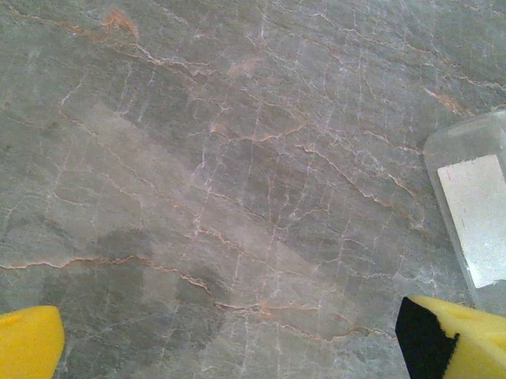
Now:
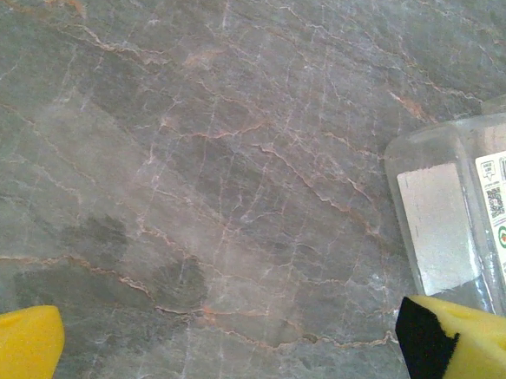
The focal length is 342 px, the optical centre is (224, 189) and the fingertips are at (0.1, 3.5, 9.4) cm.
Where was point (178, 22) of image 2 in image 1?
[220, 35]
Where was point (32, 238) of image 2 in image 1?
[101, 240]
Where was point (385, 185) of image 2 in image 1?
[426, 179]
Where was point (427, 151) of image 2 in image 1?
[466, 144]
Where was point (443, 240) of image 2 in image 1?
[490, 231]
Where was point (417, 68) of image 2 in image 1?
[450, 64]
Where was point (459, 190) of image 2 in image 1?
[502, 181]
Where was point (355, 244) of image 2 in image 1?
[400, 238]
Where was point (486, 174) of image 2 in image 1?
out of view
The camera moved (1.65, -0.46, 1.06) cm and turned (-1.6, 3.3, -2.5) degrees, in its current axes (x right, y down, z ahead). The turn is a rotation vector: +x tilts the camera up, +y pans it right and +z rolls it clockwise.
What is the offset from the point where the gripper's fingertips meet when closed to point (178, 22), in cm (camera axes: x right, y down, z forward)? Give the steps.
Same point in image 1: (220, 35)
Lens distortion: small
With the camera's turn undone = (220, 35) rotated by (1.6, -3.3, 2.5) degrees = (207, 23)
Parallax in x = 207 - 178 = 29 px
Pixels from centre = 207 - 224 = -17 px
Depth = (focal length * move right - pixels from centre * move ahead) / parallax = (342 * 1.65 - (-17) * 1.06) / 29 = (564.3 - (-18.02)) / 29 = 582.32 / 29 = 20.1 cm
Right of the camera = (x - centre x) * depth / focal length = (178 - 224) * 20.1 / 342 = -2.7 cm
Down from the camera = (y - centre y) * depth / focal length = (22 - 189) * 20.1 / 342 = -9.8 cm
Offset = (right, down, depth) - fingertips = (-2.7, -9.8, 20.1) - (0.1, 3.5, 9.4) = (-2.8, -13.3, 10.7) cm
Would the fingertips close on that exact spot? no
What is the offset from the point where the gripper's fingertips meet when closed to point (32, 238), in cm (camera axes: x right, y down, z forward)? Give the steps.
Same point in image 1: (101, 240)
Lens distortion: small
With the camera's turn undone = (101, 240) rotated by (1.6, -3.3, 2.5) degrees = (77, 225)
Parallax in x = 77 - 32 = 45 px
Pixels from centre = 77 - 224 = -147 px
Depth = (focal length * move right - pixels from centre * move ahead) / parallax = (342 * 1.65 - (-147) * 1.06) / 45 = (564.3 - (-155.82)) / 45 = 720.12 / 45 = 16.0 cm
Right of the camera = (x - centre x) * depth / focal length = (32 - 224) * 16.0 / 342 = -9.0 cm
Down from the camera = (y - centre y) * depth / focal length = (238 - 189) * 16.0 / 342 = 2.3 cm
Offset = (right, down, depth) - fingertips = (-9.0, 2.3, 16.0) - (0.1, 3.5, 9.4) = (-9.1, -1.2, 6.6) cm
Would the fingertips close on that exact spot? no
